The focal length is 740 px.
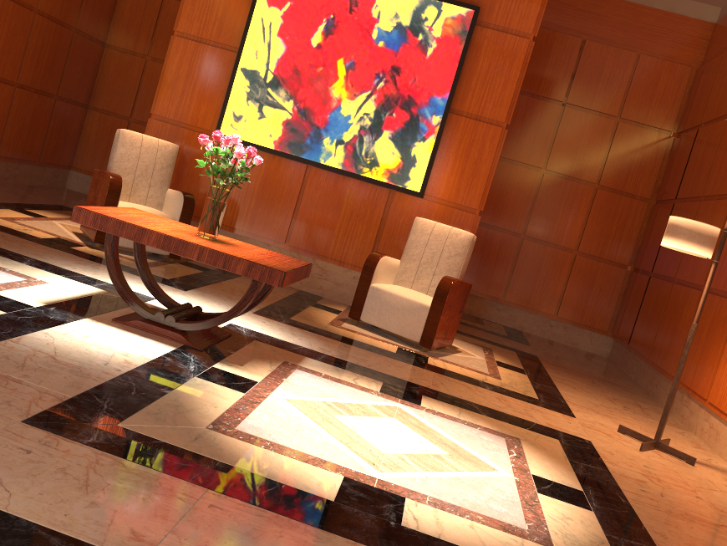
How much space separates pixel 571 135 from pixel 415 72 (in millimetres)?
2841

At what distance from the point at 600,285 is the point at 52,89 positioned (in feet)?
21.9

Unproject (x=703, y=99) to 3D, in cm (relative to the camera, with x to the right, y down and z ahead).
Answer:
(358, -183, 778)

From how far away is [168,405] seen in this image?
293cm

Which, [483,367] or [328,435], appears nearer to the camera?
[328,435]

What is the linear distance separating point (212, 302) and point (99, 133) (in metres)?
5.07

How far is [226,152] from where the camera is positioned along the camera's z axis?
13.0 feet

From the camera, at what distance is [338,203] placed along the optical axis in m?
6.71

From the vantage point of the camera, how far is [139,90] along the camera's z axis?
913 centimetres

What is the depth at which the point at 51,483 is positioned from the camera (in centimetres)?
207

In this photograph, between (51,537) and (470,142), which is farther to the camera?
(470,142)

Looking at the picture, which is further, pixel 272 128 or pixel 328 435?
pixel 272 128

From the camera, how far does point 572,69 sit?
8.49 meters

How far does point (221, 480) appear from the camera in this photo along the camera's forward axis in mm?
2423

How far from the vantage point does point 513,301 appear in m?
8.76

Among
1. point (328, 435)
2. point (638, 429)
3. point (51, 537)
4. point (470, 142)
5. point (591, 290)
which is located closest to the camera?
point (51, 537)

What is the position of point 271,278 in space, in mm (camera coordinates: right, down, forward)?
(-460, 28, 3684)

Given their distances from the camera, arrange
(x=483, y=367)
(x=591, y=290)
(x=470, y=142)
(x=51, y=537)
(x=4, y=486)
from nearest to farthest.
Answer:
1. (x=51, y=537)
2. (x=4, y=486)
3. (x=483, y=367)
4. (x=470, y=142)
5. (x=591, y=290)

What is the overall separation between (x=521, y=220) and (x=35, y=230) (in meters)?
5.30

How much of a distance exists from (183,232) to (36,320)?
0.88 meters

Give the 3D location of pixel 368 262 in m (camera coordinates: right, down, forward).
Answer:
(0.04, -0.08, 5.86)

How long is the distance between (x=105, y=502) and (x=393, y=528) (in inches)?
36.3

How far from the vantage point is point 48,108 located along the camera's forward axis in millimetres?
8372
